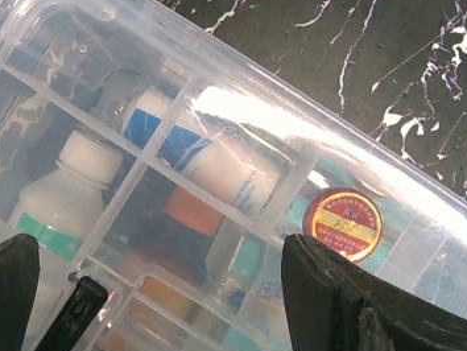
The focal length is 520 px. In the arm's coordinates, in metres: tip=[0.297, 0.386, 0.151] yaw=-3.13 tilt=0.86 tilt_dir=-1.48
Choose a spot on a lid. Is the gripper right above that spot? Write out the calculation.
Lid: pixel (85, 155)
Going straight down, the gripper lands at: (162, 240)
Offset right in the image ≈ -0.024 m
Offset up in the image ≈ 0.025 m
Image right, in the arm's axes = (cos(yaw), sin(yaw)) = (cos(-3.13), sin(-3.13)) = (-1.000, -0.012)
Image up, in the arm's axes = (-sin(yaw), cos(yaw)) = (0.012, -1.000)
Move = offset right × image right + offset up × image up = -0.024 × (-1.000, -0.012) + 0.025 × (0.012, -1.000) = (0.024, -0.025) m
New position = tip + move = (0.297, 0.386) + (0.024, -0.025) = (0.321, 0.361) m
Distance to move = √(0.024² + (-0.025)²) = 0.035 m
Lined up (within 0.02 m)? 0.035 ≥ 0.02, so no
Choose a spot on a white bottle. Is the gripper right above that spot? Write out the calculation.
White bottle: pixel (61, 206)
Going straight down, the gripper lands at: (162, 240)
Offset right in the image ≈ -0.031 m
Offset up in the image ≈ 0.010 m
Image right, in the arm's axes = (cos(yaw), sin(yaw)) = (cos(-3.13), sin(-3.13)) = (-1.000, -0.012)
Image up, in the arm's axes = (-sin(yaw), cos(yaw)) = (0.012, -1.000)
Move = offset right × image right + offset up × image up = -0.031 × (-1.000, -0.012) + 0.010 × (0.012, -1.000) = (0.031, -0.010) m
New position = tip + move = (0.297, 0.386) + (0.031, -0.010) = (0.328, 0.376) m
Distance to move = √(0.031² + (-0.010)²) = 0.033 m
Lined up (within 0.02 m)? 0.033 ≥ 0.02, so no
